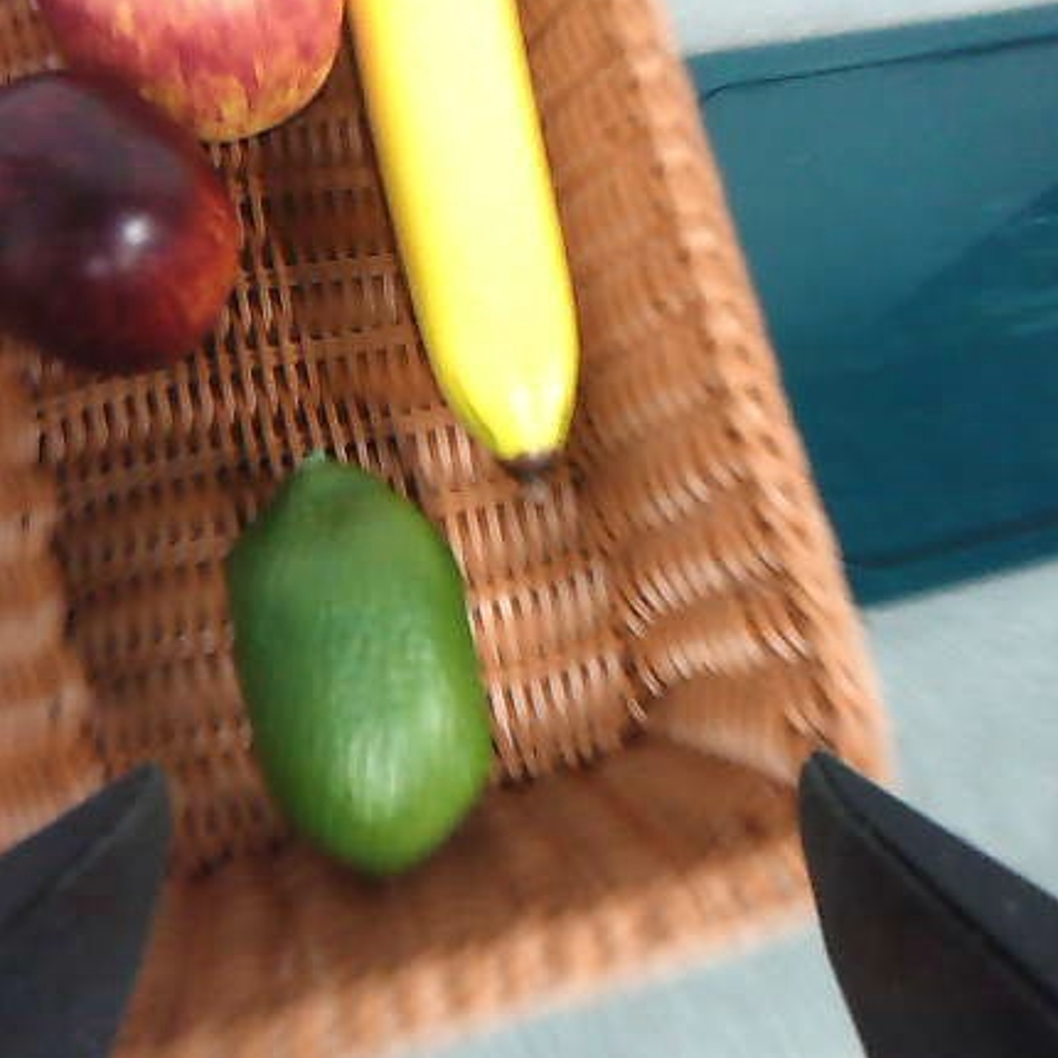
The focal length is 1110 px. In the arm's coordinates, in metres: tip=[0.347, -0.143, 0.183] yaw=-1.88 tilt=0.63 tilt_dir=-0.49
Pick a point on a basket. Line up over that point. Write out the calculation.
Basket: at (18, 520)
Going straight down, the gripper lands at: (427, 807)
Error right in the image ~ -0.091 m
Error up in the image ~ 0.063 m
Image right, in the arm's axes = (cos(yaw), sin(yaw)) = (cos(-1.88), sin(-1.88)) = (-0.304, -0.953)
Image up, in the arm's axes = (-sin(yaw), cos(yaw)) = (0.953, -0.304)
Move = error right * image right + error up * image up = -0.091 * (-0.304, -0.953) + 0.063 * (0.953, -0.304) = (0.088, 0.068) m
New position = tip + move = (0.347, -0.143) + (0.088, 0.068) = (0.435, -0.075) m
Distance to move = sqrt(0.088**2 + 0.068**2) = 0.111 m
Lined up to begin with (within 0.02 m)? 0.111 >= 0.02, so no
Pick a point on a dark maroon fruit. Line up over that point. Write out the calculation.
Dark maroon fruit: at (84, 225)
Going straight down, the gripper lands at: (427, 807)
Error right in the image ~ -0.069 m
Error up in the image ~ 0.111 m
Image right, in the arm's axes = (cos(yaw), sin(yaw)) = (cos(-1.88), sin(-1.88)) = (-0.304, -0.953)
Image up, in the arm's axes = (-sin(yaw), cos(yaw)) = (0.953, -0.304)
Move = error right * image right + error up * image up = -0.069 * (-0.304, -0.953) + 0.111 * (0.953, -0.304) = (0.127, 0.032) m
New position = tip + move = (0.347, -0.143) + (0.127, 0.032) = (0.474, -0.111) m
Distance to move = sqrt(0.127**2 + 0.032**2) = 0.131 m
Lined up to begin with (within 0.02 m)? 0.131 >= 0.02, so no
